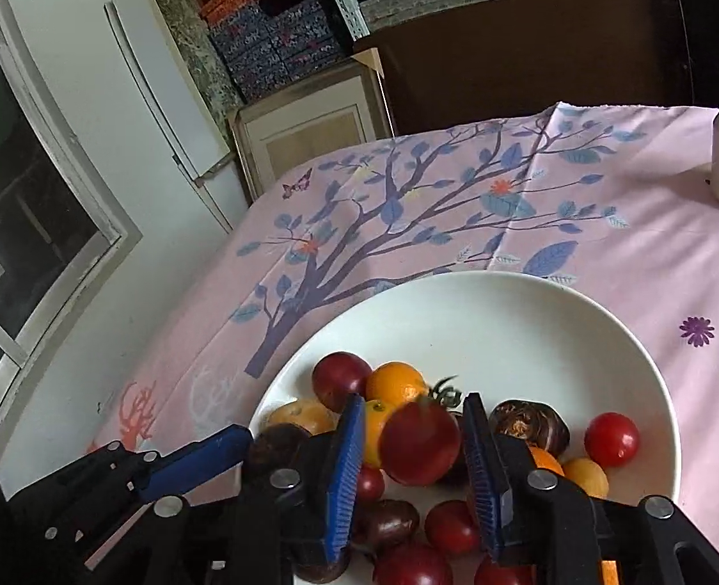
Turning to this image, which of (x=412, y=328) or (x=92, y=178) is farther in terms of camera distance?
(x=92, y=178)

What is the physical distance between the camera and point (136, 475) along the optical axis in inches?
5.50

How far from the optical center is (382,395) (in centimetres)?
22.0

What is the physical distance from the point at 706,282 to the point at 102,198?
151.6cm

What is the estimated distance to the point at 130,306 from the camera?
1.17 m

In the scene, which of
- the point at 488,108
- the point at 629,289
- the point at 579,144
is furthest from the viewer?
the point at 488,108

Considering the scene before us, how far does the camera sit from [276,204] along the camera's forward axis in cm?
60.9

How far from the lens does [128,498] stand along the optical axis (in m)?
0.13

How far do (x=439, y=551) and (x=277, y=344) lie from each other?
9.79 inches

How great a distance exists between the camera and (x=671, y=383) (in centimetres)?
17.5

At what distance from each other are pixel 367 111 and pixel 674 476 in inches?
46.77

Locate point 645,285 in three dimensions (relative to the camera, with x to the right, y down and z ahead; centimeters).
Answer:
(20.5, -0.7, 23.1)

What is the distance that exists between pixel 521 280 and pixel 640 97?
3.089ft

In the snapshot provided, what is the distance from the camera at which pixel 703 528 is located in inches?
4.39

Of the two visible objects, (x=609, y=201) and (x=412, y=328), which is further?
(x=609, y=201)

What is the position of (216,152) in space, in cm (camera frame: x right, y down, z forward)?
(-57.8, -54.8, 142.4)

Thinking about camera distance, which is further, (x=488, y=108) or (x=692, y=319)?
(x=488, y=108)

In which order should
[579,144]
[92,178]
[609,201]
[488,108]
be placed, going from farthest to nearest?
[92,178], [488,108], [579,144], [609,201]

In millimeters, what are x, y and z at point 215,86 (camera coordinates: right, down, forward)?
(-603, -817, 1355)

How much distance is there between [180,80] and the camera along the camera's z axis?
4.022ft

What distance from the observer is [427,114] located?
1.08m

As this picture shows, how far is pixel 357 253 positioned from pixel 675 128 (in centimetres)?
41.1
